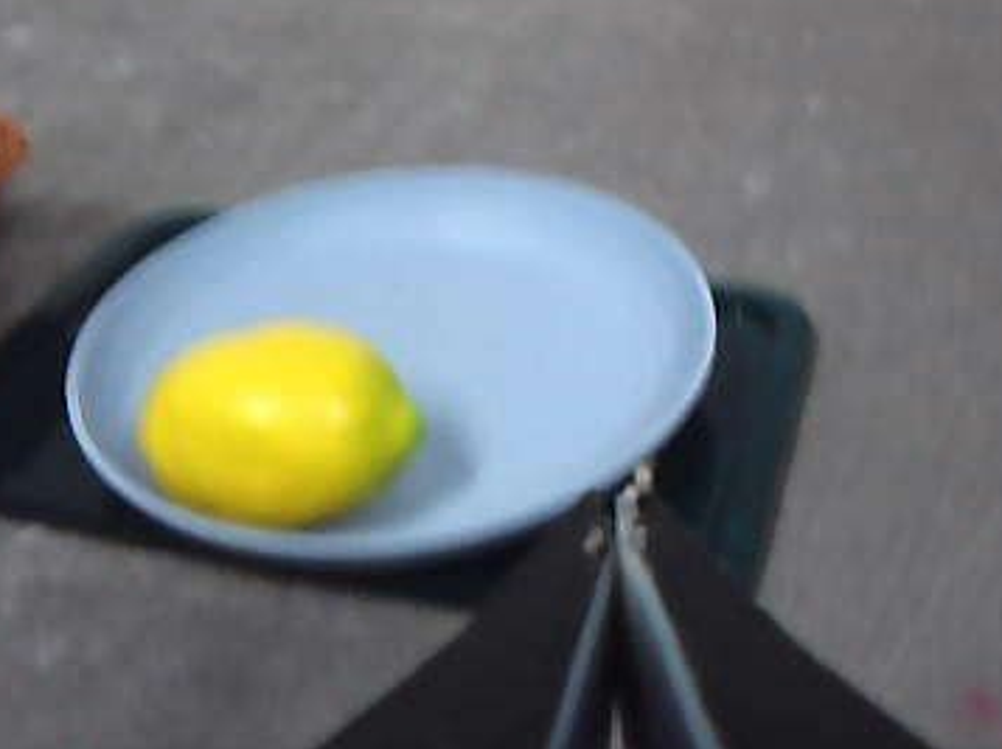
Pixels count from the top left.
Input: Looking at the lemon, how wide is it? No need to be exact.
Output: 0.07 meters
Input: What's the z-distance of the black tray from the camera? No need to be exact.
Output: 0.41 meters
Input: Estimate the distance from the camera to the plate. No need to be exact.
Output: 0.44 meters
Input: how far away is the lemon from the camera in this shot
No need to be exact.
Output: 0.33 meters
